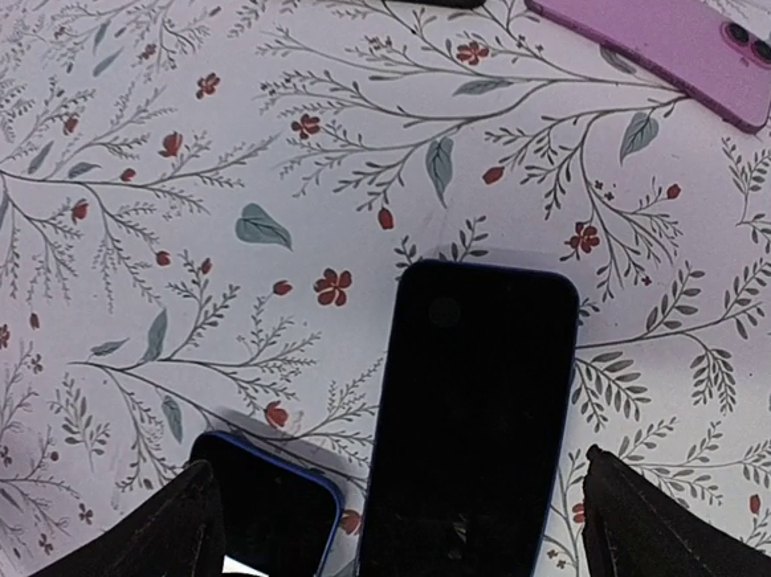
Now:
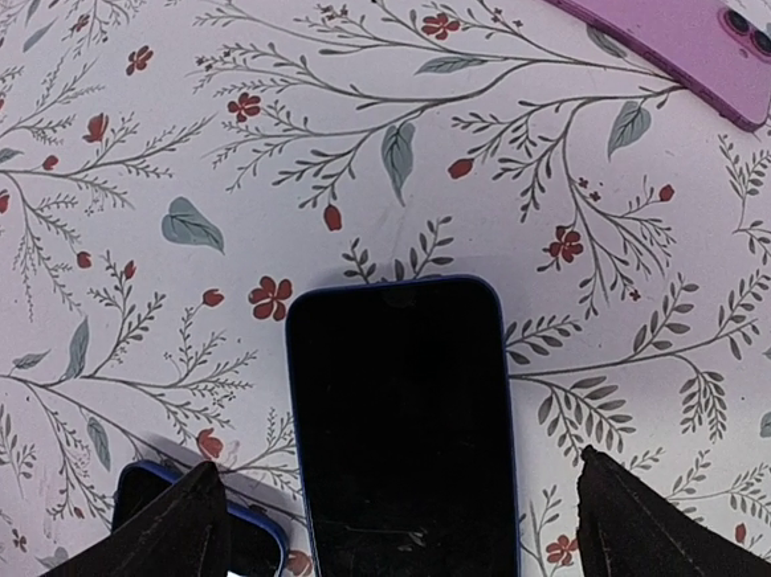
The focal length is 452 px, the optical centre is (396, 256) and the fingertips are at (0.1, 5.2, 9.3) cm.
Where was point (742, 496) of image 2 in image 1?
[755, 468]
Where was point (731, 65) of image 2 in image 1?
[733, 74]
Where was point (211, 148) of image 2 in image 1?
[278, 162]
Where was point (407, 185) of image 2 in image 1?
[448, 191]
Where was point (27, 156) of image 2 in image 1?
[104, 169]
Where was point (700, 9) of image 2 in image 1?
[703, 24]
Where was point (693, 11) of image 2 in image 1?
[696, 26]
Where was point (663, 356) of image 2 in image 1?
[673, 334]
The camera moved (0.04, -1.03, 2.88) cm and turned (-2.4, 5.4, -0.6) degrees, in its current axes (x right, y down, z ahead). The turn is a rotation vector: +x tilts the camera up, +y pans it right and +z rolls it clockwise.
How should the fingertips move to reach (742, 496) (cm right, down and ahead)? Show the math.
In image 1: (755, 468)
Lens distortion: too large to triangulate
Depth ≈ 13.0 cm
Right of the camera ≈ 14.4 cm
Down from the camera ≈ 10.0 cm
From the fingertips = (right, down, depth) - fingertips = (14.4, 10.0, 13.0) - (0.1, 5.2, 9.3) = (14.3, 4.8, 3.7) cm
Between the fingers? no
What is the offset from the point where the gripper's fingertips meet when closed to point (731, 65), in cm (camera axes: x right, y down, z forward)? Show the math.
In image 1: (733, 74)
Lens distortion: significant, but it mostly cancels in the depth
Without the rotation = (733, 74) rotated by (2.4, -5.4, 0.6) degrees = (678, 67)
Parallax in x = 678 - 731 = -53 px
Pixels from centre = 678 - 396 = 282 px
Depth = (focal length · move right - pixels from centre · move ahead) / parallax = (452 · 0.04 - 282 · 2.88) / (-53) = (18.08 - 812.16) / (-53) = -794.08 / (-53) = 15.0 cm
Right of the camera ≈ 15.0 cm
Down from the camera ≈ -8.5 cm
From the fingertips = (right, down, depth) - fingertips = (15.0, -8.5, 15.0) - (0.1, 5.2, 9.3) = (14.9, -13.7, 5.7) cm
Between the fingers? no
